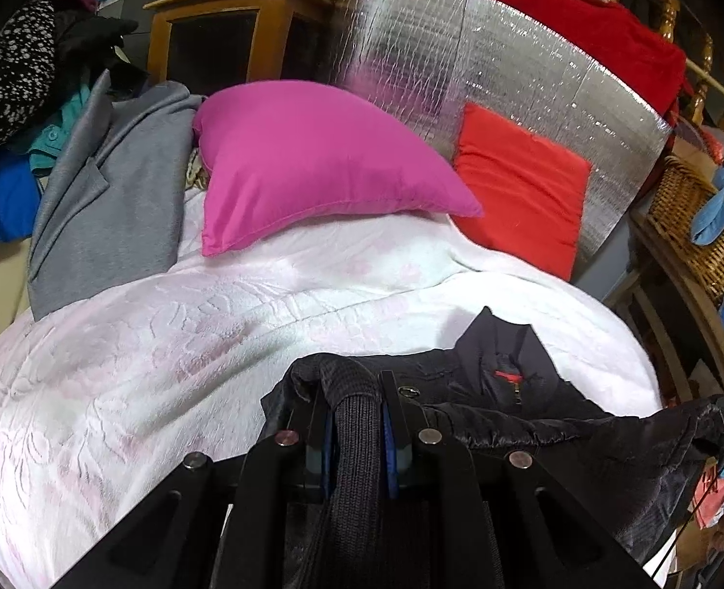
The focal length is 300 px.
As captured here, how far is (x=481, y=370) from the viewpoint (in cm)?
33.2

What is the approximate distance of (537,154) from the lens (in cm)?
62.6

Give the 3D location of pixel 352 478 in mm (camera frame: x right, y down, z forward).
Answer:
(-2, 55, 78)

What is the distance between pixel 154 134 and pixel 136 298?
0.260 meters

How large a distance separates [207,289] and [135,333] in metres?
0.113

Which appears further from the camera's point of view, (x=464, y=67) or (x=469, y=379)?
(x=464, y=67)

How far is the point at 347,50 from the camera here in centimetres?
59.6

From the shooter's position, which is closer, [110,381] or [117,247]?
[110,381]

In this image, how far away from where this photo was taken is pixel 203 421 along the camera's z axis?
23.2 centimetres

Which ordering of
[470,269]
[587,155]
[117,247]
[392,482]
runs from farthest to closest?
[587,155], [470,269], [117,247], [392,482]

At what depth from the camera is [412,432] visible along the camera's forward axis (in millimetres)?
87

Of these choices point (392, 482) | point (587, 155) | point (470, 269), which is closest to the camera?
point (392, 482)

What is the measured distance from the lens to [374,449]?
8.7cm

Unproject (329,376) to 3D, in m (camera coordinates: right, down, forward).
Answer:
(-0.013, 0.032, 0.115)

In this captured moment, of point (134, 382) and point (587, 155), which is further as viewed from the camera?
point (587, 155)

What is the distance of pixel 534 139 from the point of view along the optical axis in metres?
0.626

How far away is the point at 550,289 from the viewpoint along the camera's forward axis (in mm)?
549

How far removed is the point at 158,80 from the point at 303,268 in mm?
664

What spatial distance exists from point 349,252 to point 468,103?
578 millimetres

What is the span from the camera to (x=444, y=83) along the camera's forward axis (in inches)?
24.51

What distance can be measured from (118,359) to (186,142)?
0.328 metres

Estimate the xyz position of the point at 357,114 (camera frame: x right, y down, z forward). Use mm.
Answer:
(-4, -247, 360)

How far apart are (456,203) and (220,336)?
0.358 m
